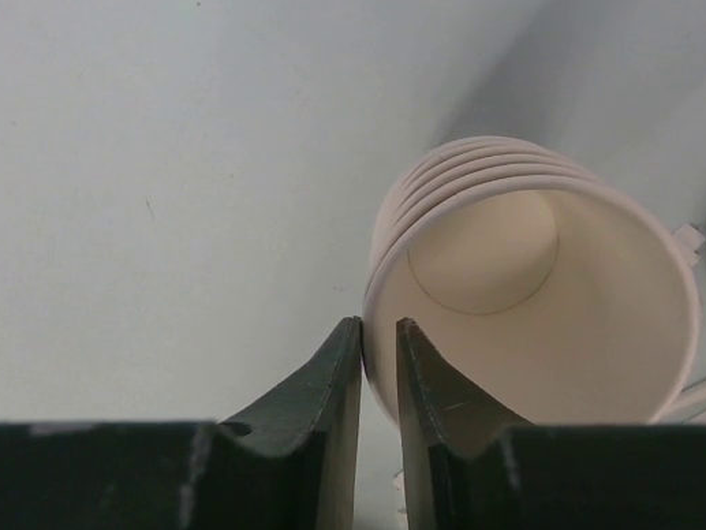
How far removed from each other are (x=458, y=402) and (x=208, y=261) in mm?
262

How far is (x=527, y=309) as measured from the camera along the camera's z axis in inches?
8.69

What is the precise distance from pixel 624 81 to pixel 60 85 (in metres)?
0.304

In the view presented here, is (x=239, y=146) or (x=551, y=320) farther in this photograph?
(x=239, y=146)

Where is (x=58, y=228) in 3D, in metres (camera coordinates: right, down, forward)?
(-0.177, -0.022, 0.328)

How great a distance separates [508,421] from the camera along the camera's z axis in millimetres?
76

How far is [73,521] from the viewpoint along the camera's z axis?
0.032m

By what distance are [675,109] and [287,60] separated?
20.6cm

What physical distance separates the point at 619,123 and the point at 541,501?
0.953 feet

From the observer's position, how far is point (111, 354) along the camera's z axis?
0.351m

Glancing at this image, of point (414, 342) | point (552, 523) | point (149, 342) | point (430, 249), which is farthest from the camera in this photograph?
point (149, 342)

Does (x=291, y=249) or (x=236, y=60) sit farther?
(x=291, y=249)

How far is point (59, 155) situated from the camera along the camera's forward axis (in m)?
0.314

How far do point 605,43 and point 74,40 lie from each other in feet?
0.921

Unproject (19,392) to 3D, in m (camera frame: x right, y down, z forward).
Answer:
(-0.224, 0.086, 0.368)

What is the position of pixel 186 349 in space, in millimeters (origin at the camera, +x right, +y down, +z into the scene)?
(-105, 53, 343)

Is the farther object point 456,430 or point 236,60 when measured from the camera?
point 236,60

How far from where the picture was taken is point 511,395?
0.184 m

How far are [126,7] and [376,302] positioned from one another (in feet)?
0.783

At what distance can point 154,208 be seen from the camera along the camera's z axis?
12.49 inches

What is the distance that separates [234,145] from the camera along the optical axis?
0.987 feet

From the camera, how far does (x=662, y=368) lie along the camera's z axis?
14.8 cm

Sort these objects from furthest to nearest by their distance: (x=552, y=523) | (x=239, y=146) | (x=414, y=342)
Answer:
(x=239, y=146)
(x=414, y=342)
(x=552, y=523)
